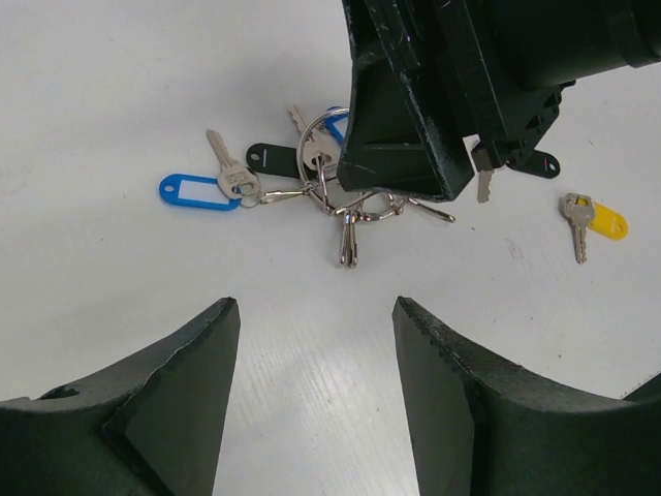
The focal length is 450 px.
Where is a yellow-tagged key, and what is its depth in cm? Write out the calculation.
Location: (608, 224)
Opposite edges: (596, 217), (627, 232)
Span in pixels = sqrt((627 - 596)^2 + (232 - 217)^2) = 34 px
True span ≈ 2.7 cm
Distance = focal length * true span / span in pixels = 450 * 2.7 / 34 = 35.7 cm
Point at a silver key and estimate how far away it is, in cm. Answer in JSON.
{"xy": [577, 209], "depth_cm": 32.6}
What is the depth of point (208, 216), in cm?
26.9
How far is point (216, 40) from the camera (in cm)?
31.5
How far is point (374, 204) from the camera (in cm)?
29.6
